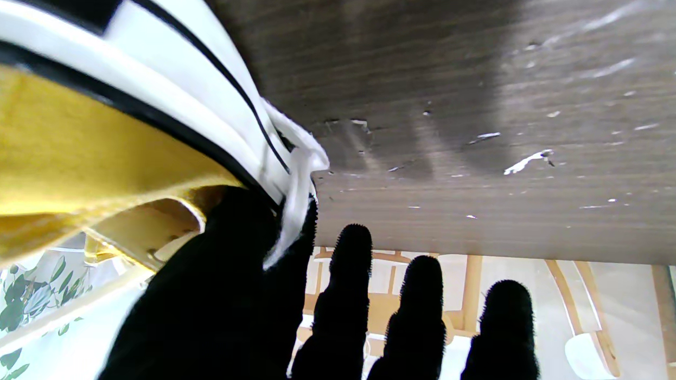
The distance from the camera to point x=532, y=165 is 12.9 cm.
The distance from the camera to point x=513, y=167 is 13.4 cm.
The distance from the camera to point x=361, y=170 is 15.7 cm.
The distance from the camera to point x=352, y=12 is 6.9 cm.
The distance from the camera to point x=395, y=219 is 24.7 cm.
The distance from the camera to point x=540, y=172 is 13.6 cm.
